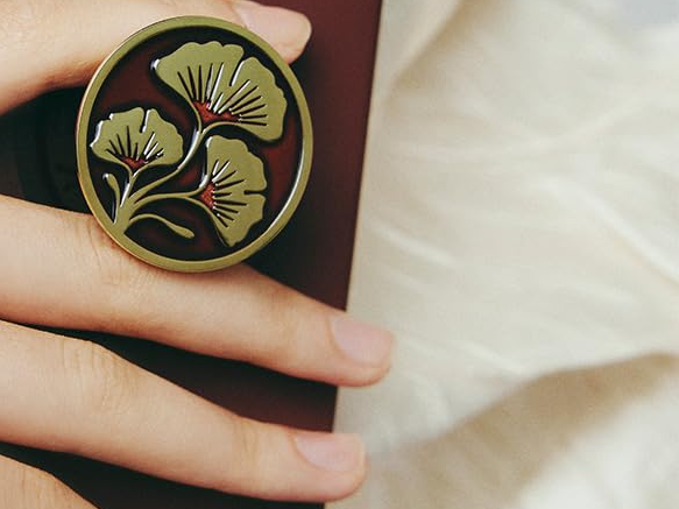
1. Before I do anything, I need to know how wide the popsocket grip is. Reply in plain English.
Somewhere near 3.8 centimetres.
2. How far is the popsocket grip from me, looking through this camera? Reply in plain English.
29.2 centimetres or so.
